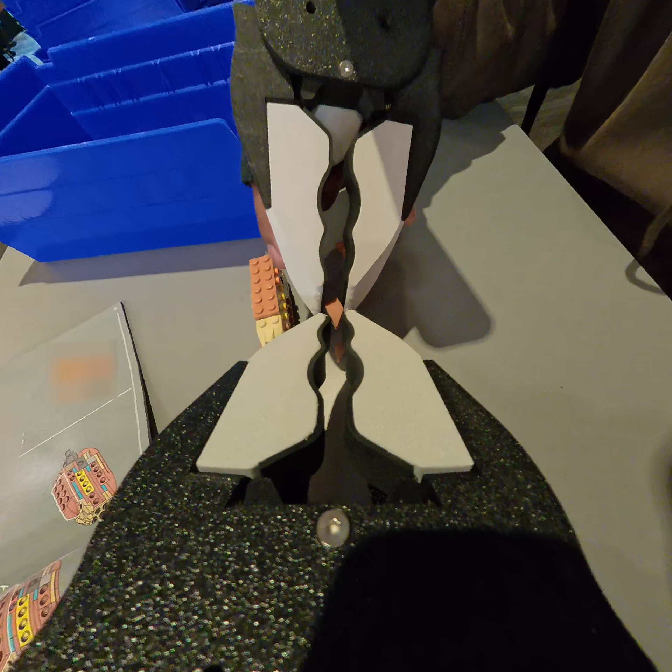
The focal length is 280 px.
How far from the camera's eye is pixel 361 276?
0.14m

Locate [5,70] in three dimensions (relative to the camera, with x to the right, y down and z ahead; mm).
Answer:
(-333, -267, 284)

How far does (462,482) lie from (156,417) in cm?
20.7

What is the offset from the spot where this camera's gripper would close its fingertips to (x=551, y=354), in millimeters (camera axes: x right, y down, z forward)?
(133, 21, 29)

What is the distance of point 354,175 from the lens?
0.423ft

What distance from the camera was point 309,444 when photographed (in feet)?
0.23

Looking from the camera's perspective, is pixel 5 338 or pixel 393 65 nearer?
pixel 393 65

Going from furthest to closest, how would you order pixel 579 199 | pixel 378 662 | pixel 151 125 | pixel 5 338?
pixel 151 125 > pixel 5 338 > pixel 579 199 > pixel 378 662

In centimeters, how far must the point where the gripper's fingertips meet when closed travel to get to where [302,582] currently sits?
11.1

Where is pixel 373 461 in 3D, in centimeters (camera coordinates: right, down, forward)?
(0.9, 3.1, 6.9)

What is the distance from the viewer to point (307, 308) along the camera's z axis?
22.0cm

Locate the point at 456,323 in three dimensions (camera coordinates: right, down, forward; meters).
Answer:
(0.083, -0.009, 0.193)

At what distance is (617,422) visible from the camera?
0.15 meters

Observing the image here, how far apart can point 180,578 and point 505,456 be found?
0.07 m

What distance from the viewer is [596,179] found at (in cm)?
21.5

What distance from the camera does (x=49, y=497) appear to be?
0.578 ft

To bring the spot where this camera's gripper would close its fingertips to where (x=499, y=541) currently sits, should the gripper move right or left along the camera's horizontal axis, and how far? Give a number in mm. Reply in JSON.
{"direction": "right", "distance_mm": 29}

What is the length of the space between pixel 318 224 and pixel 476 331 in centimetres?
12.6

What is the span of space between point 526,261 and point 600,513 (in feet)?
0.52

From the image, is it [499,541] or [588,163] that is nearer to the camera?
[499,541]

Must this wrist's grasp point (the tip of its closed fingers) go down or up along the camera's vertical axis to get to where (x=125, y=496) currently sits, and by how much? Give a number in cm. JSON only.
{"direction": "down", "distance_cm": 4.3}

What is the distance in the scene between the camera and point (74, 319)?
255 millimetres

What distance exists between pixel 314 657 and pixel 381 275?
209 mm

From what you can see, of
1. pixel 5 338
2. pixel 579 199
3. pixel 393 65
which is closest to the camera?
pixel 393 65

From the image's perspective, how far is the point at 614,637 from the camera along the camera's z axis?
4.1 cm

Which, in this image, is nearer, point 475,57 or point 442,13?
point 442,13

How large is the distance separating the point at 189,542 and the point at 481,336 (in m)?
0.19
